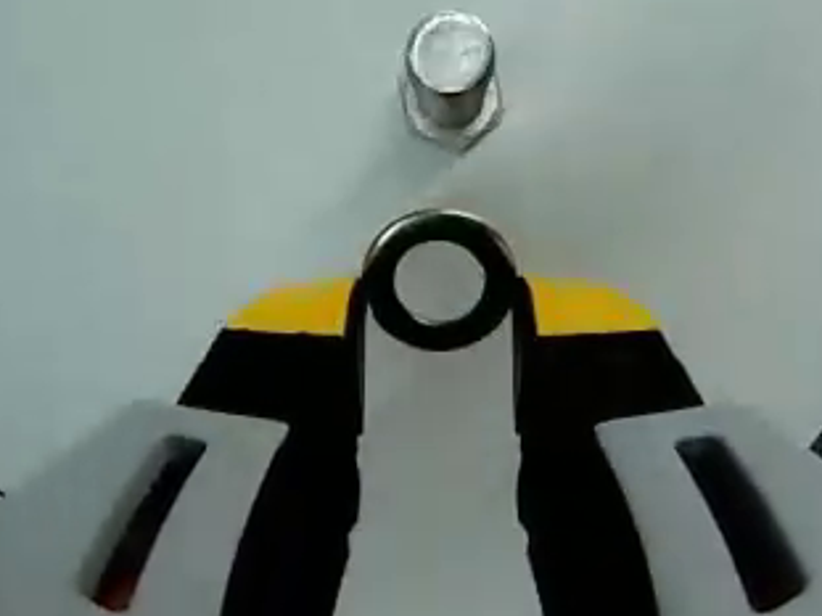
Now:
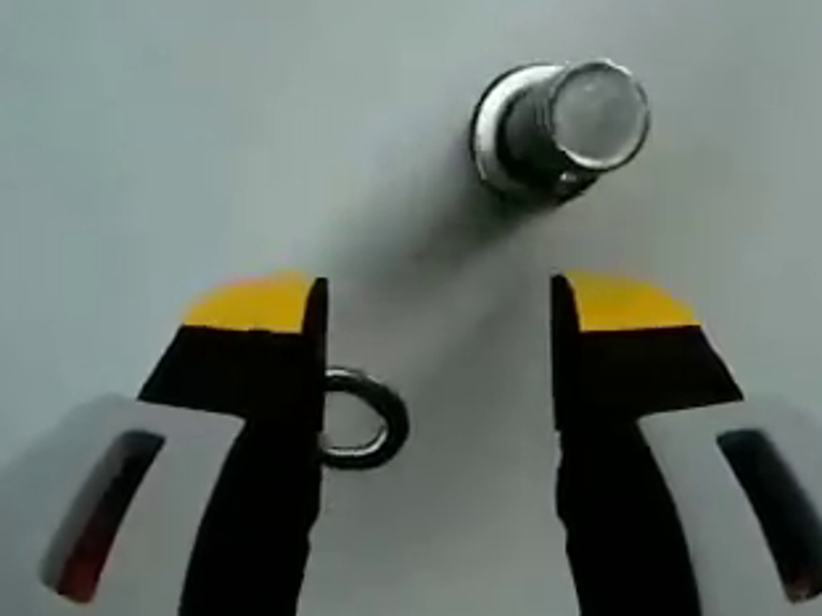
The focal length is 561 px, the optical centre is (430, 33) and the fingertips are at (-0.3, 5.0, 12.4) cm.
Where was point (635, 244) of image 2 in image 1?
[587, 245]
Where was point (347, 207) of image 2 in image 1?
[321, 208]
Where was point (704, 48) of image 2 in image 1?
[618, 34]
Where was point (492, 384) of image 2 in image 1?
[456, 377]
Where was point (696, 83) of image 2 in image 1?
[618, 74]
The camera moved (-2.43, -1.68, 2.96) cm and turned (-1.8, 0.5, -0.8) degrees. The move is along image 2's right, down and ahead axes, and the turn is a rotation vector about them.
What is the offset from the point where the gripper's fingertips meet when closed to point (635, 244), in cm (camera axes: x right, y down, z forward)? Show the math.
Match in image 1: (587, 245)
Lens distortion: too large to triangulate
Depth ~ 14.4 cm
Right of the camera ~ 5.8 cm
Down from the camera ~ 6.0 cm
From the fingertips = (right, down, depth) - fingertips = (5.8, 6.0, 14.4) - (-0.3, 5.0, 12.4) = (6.1, 1.0, 2.0) cm
Between the fingers? no
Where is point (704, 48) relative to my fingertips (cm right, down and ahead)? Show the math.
Match in image 1: (618, 34)
Lens distortion: too large to triangulate
Depth ~ 15.7 cm
Right of the camera ~ 8.4 cm
Down from the camera ~ 0.5 cm
From the fingertips = (right, down, depth) - fingertips = (8.4, 0.5, 15.7) - (-0.3, 5.0, 12.4) = (8.7, -4.5, 3.3) cm
Between the fingers? no
